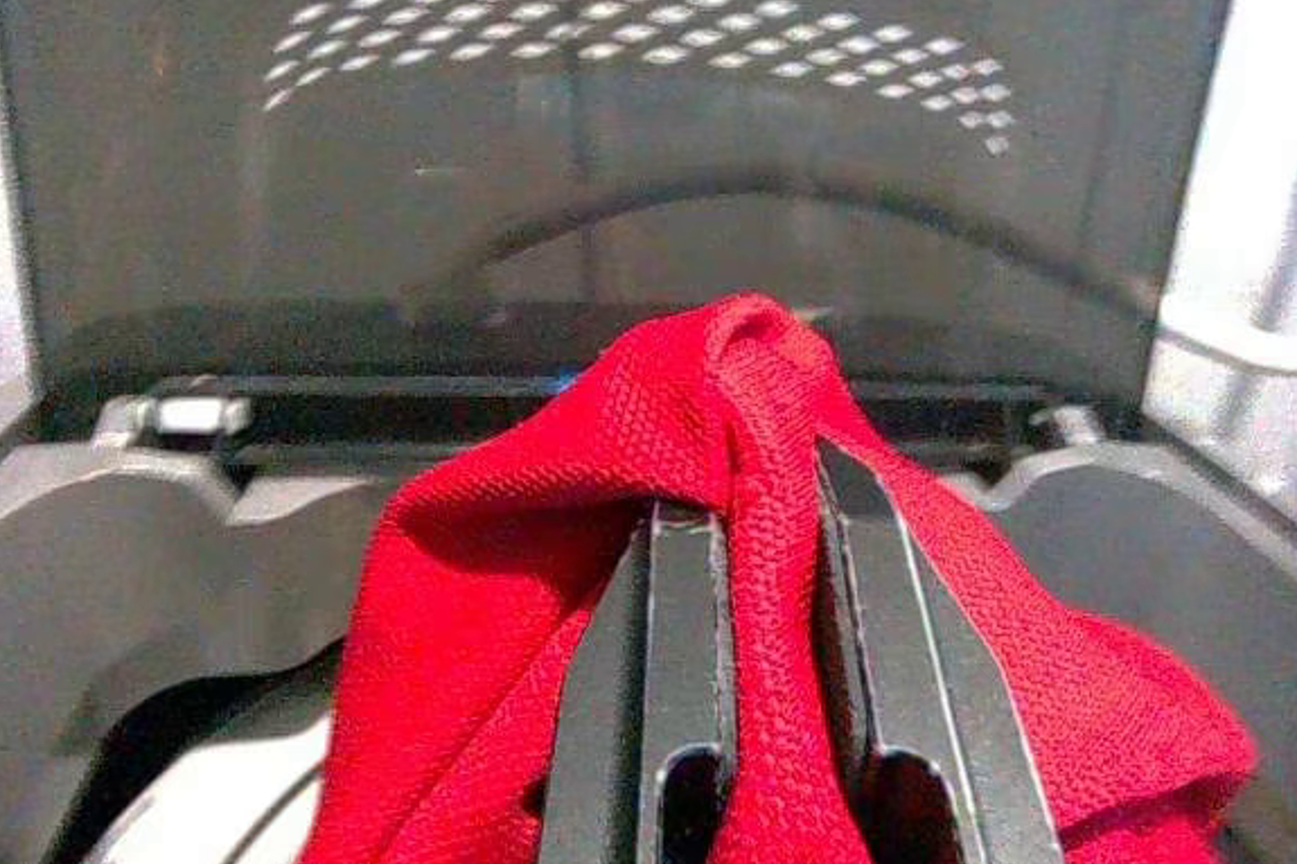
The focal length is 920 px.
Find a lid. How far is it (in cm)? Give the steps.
Pixel: (429, 91)
Endpoints: (12, 108), (1198, 108)
Apparent span = 1198 - 12 = 1186 px
Real span: about 41.1 cm
Distance = focal length * real span / apparent span = 920 * 41.1 / 1186 = 31.9 cm
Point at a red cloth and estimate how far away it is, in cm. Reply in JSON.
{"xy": [704, 411], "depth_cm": 9.3}
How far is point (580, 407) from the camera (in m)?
0.10
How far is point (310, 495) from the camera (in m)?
0.33
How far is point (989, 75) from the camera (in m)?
0.33
